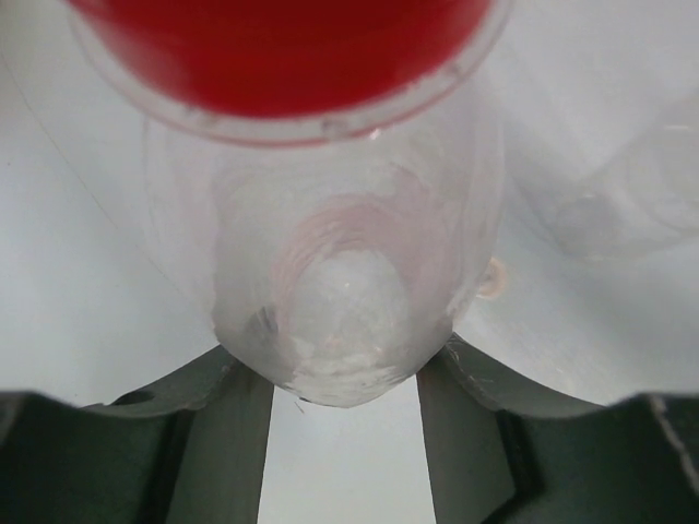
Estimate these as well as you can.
(1) Give the depth of the surface at (666, 314) relative to the camera.
Options: 6.1 inches | 12.1 inches | 3.0 inches | 1.5 inches
Solution: 12.1 inches
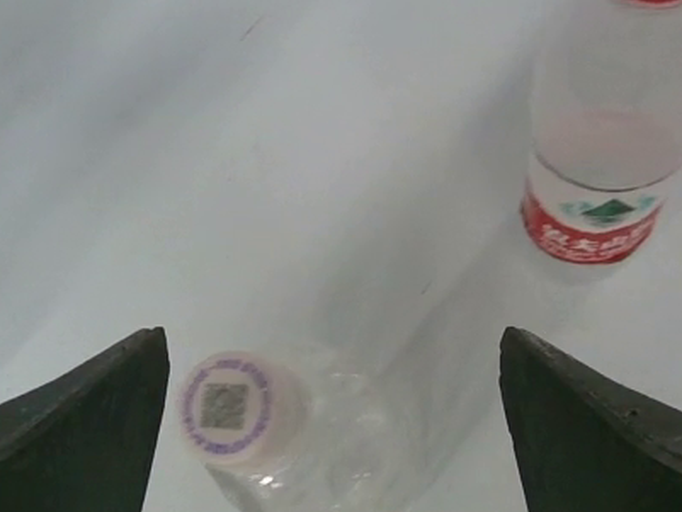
(2) Give the depth of the surface at (160, 29) relative to the camera.
Options: 20.3 inches | 10.2 inches | 40.4 inches
Solution: 20.3 inches
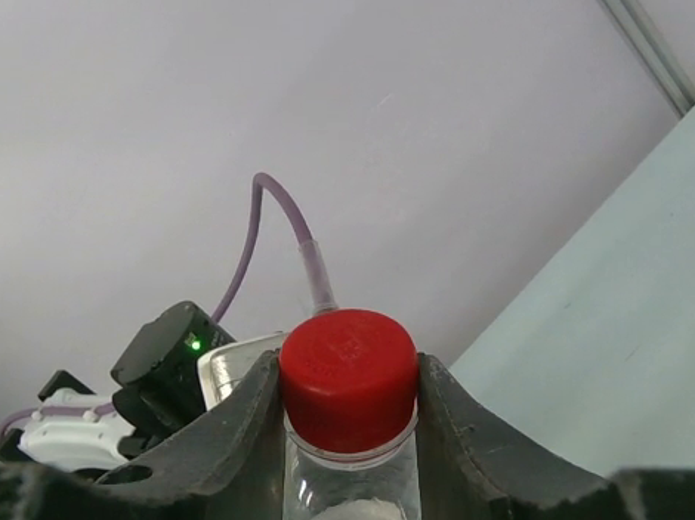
(3) Give the depth of the surface at (558, 135) relative to the camera.
Options: 34.3 inches | 52.3 inches | 79.8 inches
Solution: 34.3 inches
